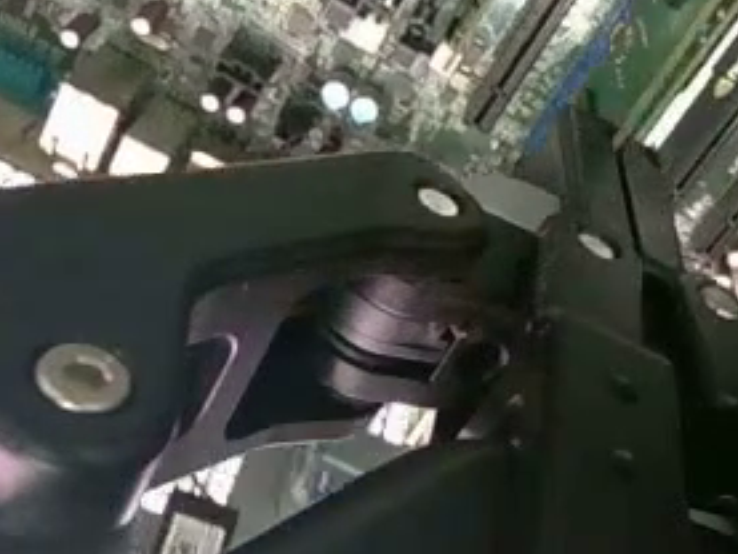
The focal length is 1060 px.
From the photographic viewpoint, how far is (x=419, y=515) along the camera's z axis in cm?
8.2

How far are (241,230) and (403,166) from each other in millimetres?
28

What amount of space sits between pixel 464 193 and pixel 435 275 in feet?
0.04

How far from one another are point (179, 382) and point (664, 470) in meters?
0.04

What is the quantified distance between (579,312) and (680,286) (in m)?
0.03

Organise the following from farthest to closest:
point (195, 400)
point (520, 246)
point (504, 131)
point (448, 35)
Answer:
1. point (504, 131)
2. point (448, 35)
3. point (520, 246)
4. point (195, 400)

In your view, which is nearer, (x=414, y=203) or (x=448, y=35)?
(x=414, y=203)

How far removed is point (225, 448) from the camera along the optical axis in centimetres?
10.5

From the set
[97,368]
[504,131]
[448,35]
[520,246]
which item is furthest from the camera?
[504,131]

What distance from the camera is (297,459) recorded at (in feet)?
0.88

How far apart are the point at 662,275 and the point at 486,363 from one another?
1.18 inches

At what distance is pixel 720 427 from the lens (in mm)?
105

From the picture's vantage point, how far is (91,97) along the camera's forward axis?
298 mm

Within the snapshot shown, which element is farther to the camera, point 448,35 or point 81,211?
point 448,35

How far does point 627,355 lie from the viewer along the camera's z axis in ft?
0.33

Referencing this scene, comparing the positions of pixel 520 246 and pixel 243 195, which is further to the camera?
pixel 520 246

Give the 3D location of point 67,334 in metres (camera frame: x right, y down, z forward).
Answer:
(-0.021, 0.004, 0.080)

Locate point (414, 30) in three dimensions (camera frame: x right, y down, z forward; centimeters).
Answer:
(1.3, -6.7, 28.4)

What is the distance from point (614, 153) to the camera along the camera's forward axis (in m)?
0.15

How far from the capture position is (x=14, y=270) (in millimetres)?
84

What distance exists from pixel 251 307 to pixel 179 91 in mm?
235

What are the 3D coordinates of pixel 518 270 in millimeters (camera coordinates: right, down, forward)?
(18, -1, 124)

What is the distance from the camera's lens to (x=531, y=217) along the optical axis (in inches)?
5.34
